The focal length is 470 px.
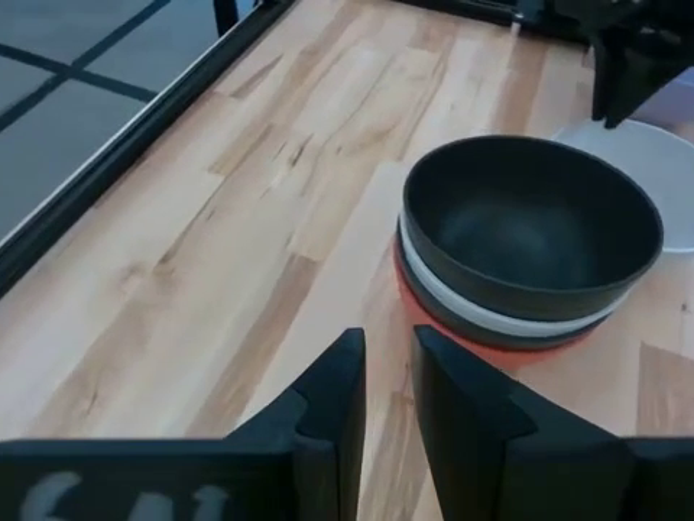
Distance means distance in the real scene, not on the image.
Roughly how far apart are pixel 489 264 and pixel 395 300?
84 millimetres

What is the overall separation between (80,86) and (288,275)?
199.4 cm

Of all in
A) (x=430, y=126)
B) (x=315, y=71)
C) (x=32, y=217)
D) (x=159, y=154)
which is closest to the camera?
(x=32, y=217)

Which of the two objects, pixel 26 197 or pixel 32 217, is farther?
pixel 26 197

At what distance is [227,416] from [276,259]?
138 mm

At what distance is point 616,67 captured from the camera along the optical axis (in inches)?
14.87

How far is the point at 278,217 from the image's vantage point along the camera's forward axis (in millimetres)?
436

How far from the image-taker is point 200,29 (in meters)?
2.21

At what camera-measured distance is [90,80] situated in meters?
1.95

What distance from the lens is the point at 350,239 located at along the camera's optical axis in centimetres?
42.4

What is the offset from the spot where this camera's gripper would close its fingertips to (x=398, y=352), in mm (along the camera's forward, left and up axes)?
(252, -30, -51)

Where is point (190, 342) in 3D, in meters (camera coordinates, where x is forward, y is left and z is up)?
(0.359, 0.121, -0.063)

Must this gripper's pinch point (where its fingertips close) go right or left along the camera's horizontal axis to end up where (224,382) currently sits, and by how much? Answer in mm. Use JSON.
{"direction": "left", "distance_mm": 99}

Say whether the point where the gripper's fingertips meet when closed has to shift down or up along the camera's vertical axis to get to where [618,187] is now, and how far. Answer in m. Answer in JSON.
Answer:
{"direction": "up", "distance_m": 0.068}

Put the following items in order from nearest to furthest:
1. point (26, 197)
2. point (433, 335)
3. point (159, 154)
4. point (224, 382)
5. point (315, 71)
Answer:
1. point (433, 335)
2. point (224, 382)
3. point (159, 154)
4. point (315, 71)
5. point (26, 197)

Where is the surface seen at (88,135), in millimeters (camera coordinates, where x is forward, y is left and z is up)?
(1738, 968, 468)

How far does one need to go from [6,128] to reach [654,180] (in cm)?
210.9

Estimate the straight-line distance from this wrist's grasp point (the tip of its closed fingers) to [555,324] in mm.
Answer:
180

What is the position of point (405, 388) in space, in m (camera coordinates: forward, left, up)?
(0.344, -0.043, -0.094)

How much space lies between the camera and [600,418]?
33.6 cm

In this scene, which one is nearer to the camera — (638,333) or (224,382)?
(224,382)

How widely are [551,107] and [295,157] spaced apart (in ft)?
1.01

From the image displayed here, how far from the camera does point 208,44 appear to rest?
2.13 m

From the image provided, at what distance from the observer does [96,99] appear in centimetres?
187.1

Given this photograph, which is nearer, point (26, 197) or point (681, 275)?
point (681, 275)

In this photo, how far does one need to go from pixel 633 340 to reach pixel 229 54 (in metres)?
0.53

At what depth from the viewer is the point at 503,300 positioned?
249mm
